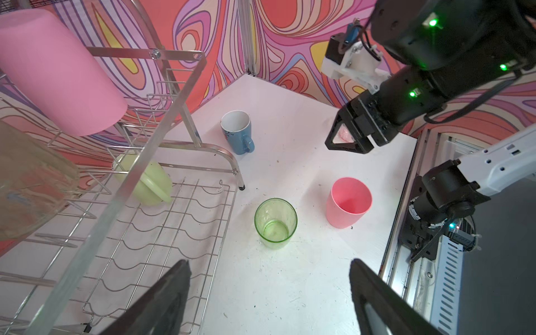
**Would the dish rack at [142, 241] have to move leftward in the picture to reach its centre? Format: JSON**
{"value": "no"}

**After rotating the frame by 180°, which direction from the pinkish cup at [349, 204], right or left, would you look to find the opaque pink tumbler at [47, 62]? Format: JSON**
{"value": "right"}

**To reach the dish rack at [142, 241] from the image centre, should the gripper move away from or towards the image's right edge? Format: JSON**
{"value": "away from"}

**If the image is given a quarter turn counterclockwise, would the opaque pink tumbler at [47, 62] end up below or above the pinkish cup at [349, 204]? Format: JSON**
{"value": "below"}

**Towing the pinkish cup at [349, 204] and the opaque pink tumbler at [47, 62] away from the lens together, is the opaque pink tumbler at [47, 62] the trailing one? Format: JSON**
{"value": "yes"}

